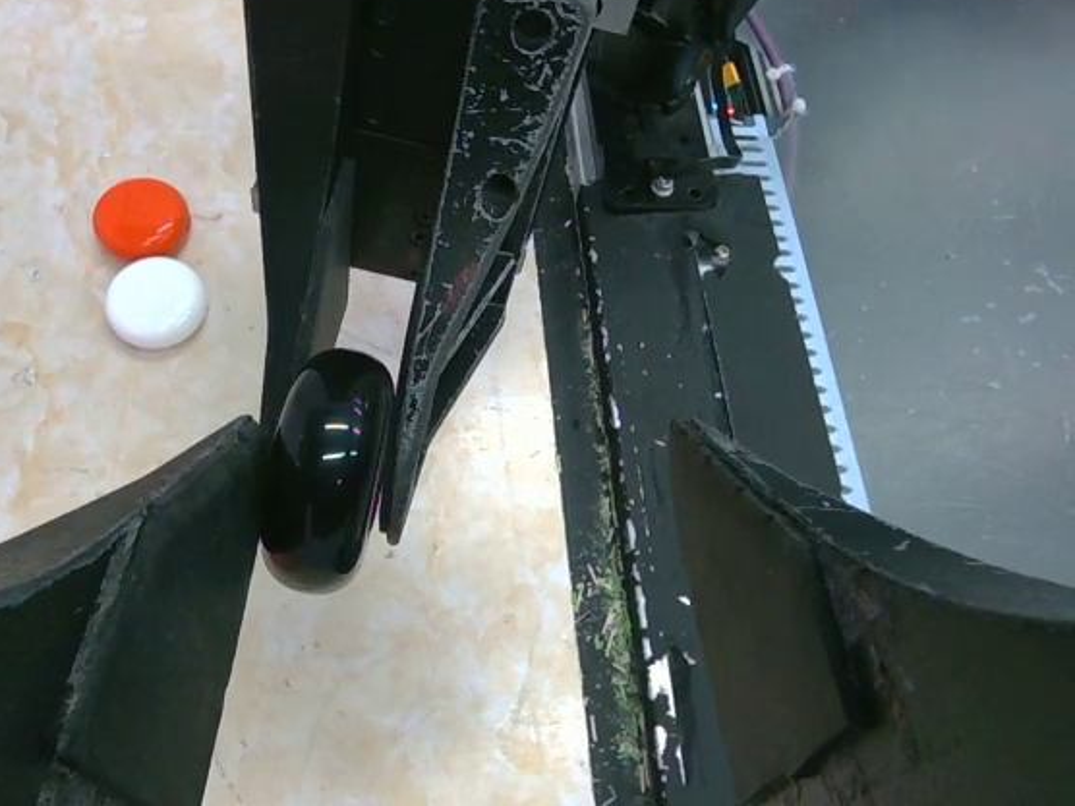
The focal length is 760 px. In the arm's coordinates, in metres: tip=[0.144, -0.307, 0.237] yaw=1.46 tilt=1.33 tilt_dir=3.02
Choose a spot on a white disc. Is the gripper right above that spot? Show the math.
White disc: at (157, 294)
Going straight down, the gripper lands at: (454, 597)
Gap right in the image ≈ -0.151 m
Gap up in the image ≈ 0.140 m
Image right, in the arm's axes = (cos(yaw), sin(yaw)) = (cos(1.46), sin(1.46)) = (0.111, 0.994)
Image up, in the arm's axes = (-sin(yaw), cos(yaw)) = (-0.994, 0.111)
Move = gap right × image right + gap up × image up = -0.151 × (0.111, 0.994) + 0.140 × (-0.994, 0.111) = (-0.156, -0.135) m
Target = tip + move = (0.144, -0.307) + (-0.156, -0.135) = (-0.012, -0.442) m
Distance to move = √((-0.156)² + (-0.135)²) = 0.206 m
Lined up (within 0.02 m)? 0.206 ≥ 0.02, so no
